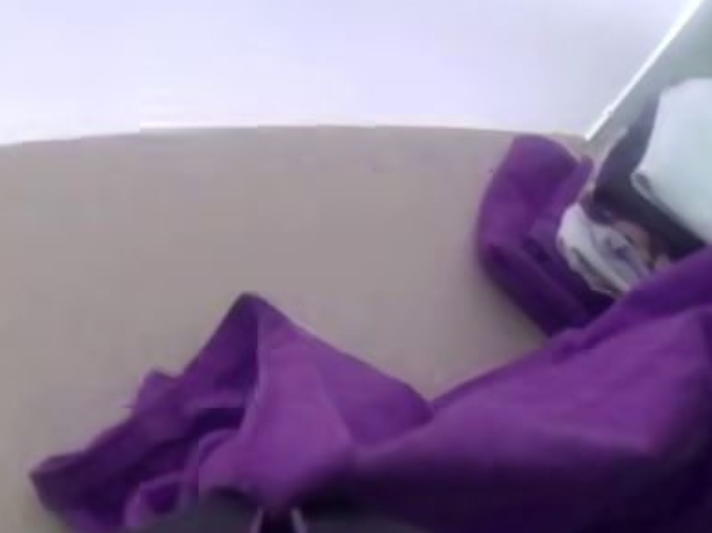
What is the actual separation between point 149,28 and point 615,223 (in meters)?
0.386

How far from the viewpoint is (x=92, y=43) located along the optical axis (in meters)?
0.448

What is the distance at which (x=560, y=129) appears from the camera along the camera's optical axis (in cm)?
98.1

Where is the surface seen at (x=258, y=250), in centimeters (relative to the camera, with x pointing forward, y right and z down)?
(38.1, -5.9, -1.0)

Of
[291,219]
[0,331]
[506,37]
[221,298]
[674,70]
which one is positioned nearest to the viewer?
[0,331]

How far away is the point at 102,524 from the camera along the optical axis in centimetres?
21.9

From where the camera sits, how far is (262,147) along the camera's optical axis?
448 millimetres

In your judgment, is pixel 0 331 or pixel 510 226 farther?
pixel 510 226

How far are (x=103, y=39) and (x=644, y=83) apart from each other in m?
0.884

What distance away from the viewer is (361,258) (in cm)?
42.0

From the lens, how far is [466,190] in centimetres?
53.4

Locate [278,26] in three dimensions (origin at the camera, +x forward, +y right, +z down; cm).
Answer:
(54.1, -6.4, -21.7)

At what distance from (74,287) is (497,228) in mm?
296

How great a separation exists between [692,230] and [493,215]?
0.505 ft

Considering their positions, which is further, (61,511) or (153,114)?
(153,114)

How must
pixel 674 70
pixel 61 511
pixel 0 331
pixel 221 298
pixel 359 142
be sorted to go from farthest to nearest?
pixel 674 70, pixel 359 142, pixel 221 298, pixel 0 331, pixel 61 511

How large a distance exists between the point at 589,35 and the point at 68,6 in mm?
680

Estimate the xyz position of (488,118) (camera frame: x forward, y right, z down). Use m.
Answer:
(0.845, 0.184, -0.204)

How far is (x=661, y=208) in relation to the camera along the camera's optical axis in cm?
40.3

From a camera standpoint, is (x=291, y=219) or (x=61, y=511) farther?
(x=291, y=219)

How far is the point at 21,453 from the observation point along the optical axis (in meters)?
0.241

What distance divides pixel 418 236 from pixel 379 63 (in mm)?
269

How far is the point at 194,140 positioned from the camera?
0.423m
